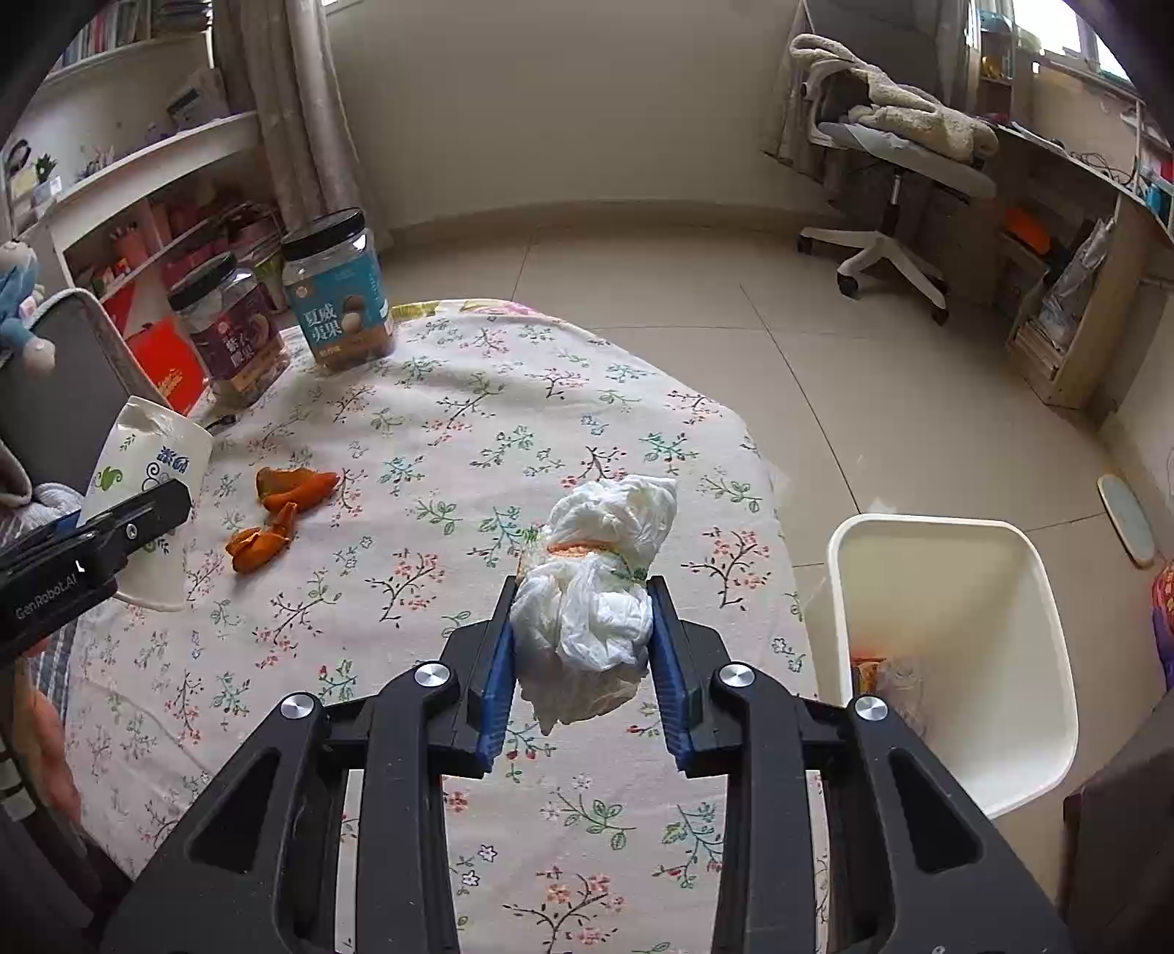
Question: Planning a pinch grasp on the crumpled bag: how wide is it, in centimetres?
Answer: approximately 3 cm

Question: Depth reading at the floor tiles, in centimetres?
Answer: approximately 106 cm

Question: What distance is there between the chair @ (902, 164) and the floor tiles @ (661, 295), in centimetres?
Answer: approximately 76 cm

